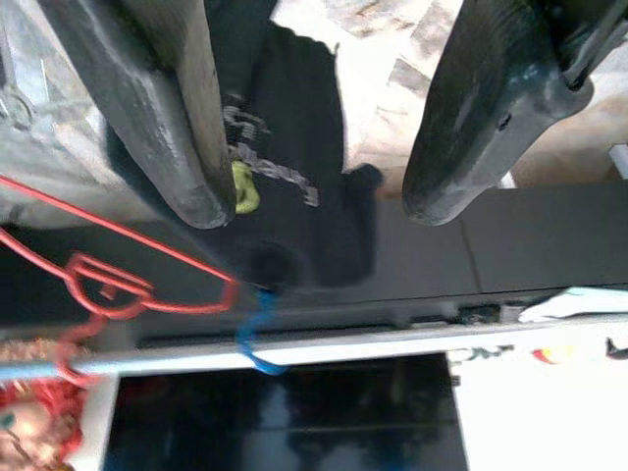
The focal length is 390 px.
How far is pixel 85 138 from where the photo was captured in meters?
1.18

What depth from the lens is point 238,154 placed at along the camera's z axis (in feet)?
1.42

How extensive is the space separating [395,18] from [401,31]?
37 mm

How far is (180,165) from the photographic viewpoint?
0.232 ft

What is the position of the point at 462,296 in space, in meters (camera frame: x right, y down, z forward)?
(0.377, 0.132, 0.976)

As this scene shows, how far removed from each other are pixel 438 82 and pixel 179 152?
0.06m

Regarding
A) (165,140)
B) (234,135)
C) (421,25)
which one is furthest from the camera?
(421,25)

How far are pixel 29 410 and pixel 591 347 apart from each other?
1.63 m

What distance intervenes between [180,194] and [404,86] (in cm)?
109.0

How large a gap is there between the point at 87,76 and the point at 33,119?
3.324ft

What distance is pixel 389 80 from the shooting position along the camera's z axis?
1.03 metres

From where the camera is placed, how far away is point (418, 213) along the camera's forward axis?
10.2 centimetres

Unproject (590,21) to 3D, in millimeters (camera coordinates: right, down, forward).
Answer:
(55, -44, 76)

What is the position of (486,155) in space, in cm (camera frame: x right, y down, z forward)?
(3.3, -1.7, 7.3)

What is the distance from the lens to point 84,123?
1.13 m

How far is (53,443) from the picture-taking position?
1.14 metres

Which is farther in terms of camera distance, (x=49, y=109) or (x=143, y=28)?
(x=49, y=109)

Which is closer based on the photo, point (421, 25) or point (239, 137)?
point (239, 137)

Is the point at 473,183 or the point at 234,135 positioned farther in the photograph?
the point at 234,135

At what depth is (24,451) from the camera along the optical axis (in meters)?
1.08

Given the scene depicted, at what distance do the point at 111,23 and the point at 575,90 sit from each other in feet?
0.31

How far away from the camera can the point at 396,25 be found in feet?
2.99

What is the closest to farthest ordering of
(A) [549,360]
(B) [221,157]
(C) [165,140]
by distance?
(C) [165,140] → (B) [221,157] → (A) [549,360]
